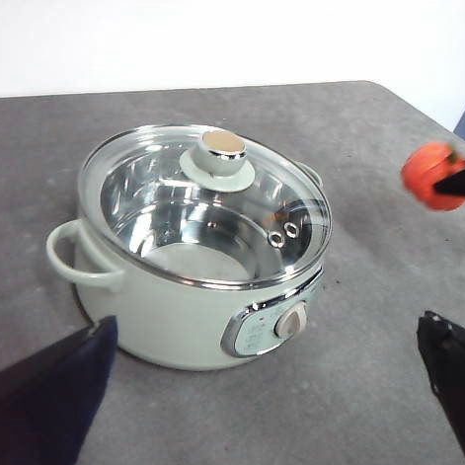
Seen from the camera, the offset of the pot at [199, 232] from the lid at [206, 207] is 1.2 centimetres to the left, 2.9 centimetres down and 2.3 centimetres forward.
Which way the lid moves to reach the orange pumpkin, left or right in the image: right.
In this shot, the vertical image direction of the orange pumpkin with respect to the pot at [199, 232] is up.
